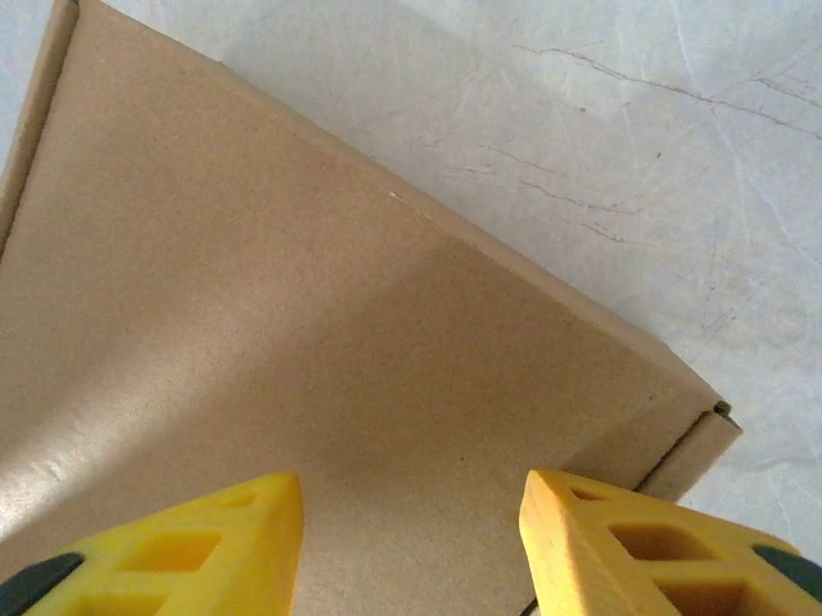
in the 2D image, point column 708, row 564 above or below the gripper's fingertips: Below
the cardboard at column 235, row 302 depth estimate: 0.112 metres
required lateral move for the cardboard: Left
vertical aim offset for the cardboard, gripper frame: Up 0.025 metres
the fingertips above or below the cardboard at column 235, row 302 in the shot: Below
